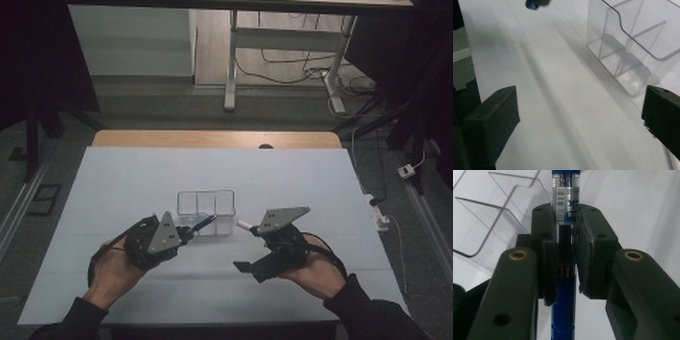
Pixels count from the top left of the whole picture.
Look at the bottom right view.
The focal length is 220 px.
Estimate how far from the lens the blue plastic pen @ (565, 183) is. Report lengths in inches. 3.7 in
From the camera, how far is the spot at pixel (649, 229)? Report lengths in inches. 8.9 in
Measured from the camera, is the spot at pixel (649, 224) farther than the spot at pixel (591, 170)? no
